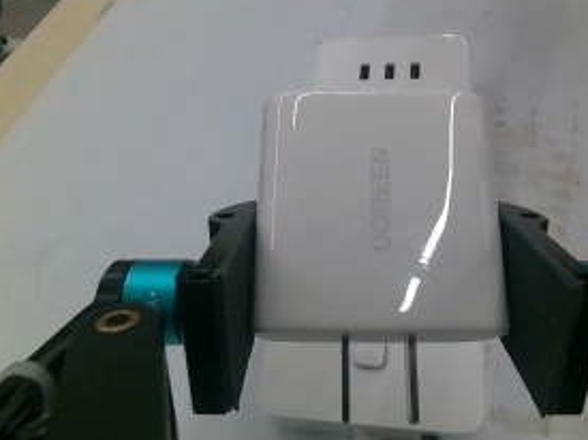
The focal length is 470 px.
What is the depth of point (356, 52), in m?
0.269
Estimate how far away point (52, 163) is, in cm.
30.0
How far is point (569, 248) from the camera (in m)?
0.223
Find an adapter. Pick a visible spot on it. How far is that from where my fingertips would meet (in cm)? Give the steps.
Where the fingertips would meet: at (371, 263), depth ≈ 11.4 cm
Adapter: at (379, 240), depth ≈ 9.3 cm
Ahead = object depth - fingertip depth = 9.3 - 11.4 = -2.1 cm
Right of the fingertips ≈ 0.0 cm
Down from the fingertips ≈ -0.6 cm
Total distance = √(ahead² + right² + down²) = √((-2.1)² + 0.0² + (-0.6)²) = 2.2 cm
